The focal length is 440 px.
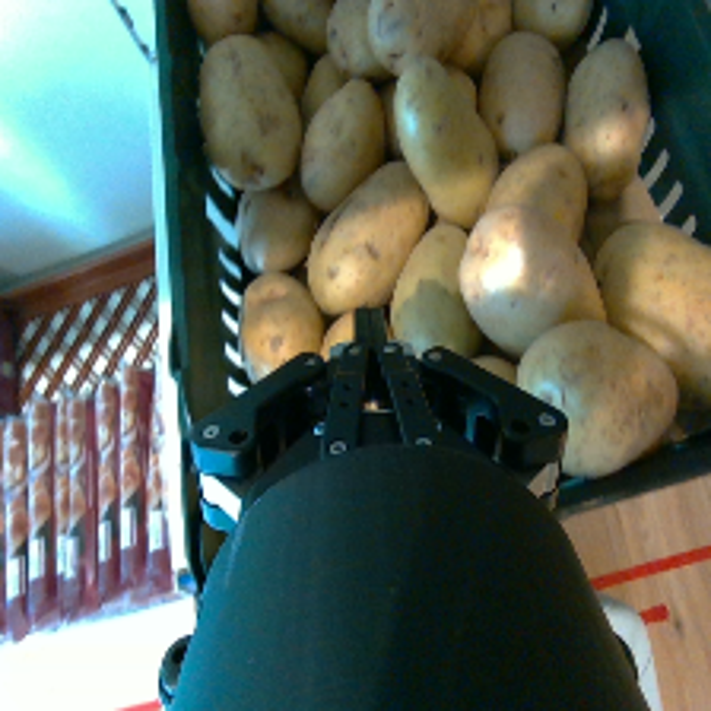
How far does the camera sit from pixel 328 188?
36.0 centimetres

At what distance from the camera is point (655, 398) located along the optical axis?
0.22 metres

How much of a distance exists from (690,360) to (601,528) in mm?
608

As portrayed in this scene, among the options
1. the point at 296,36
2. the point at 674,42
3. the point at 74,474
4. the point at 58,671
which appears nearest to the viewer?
the point at 674,42

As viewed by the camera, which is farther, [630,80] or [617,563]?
[617,563]

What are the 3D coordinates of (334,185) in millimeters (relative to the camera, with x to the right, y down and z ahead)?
(-13, -103, 359)

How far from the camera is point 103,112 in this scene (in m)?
0.65

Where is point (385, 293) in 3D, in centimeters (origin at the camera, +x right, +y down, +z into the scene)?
(2.6, -3.3, 33.0)

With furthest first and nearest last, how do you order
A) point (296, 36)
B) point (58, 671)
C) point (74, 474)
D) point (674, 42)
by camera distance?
point (58, 671), point (74, 474), point (296, 36), point (674, 42)

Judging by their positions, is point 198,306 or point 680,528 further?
point 680,528

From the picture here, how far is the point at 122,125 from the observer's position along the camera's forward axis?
674 mm

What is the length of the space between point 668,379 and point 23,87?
2.575 feet

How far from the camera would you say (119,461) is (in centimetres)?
63.7

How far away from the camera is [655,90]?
12.22 inches

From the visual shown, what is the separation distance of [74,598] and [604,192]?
2.389ft

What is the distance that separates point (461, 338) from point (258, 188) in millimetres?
195

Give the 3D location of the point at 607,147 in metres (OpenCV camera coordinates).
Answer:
(0.181, -0.108, 0.303)

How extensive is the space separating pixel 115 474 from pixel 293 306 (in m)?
0.46

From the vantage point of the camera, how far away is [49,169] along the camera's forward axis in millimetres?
710

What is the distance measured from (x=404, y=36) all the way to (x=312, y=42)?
0.420 ft

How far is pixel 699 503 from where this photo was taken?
28.98 inches

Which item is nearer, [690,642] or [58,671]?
[690,642]

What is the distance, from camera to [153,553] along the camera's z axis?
59.0 cm
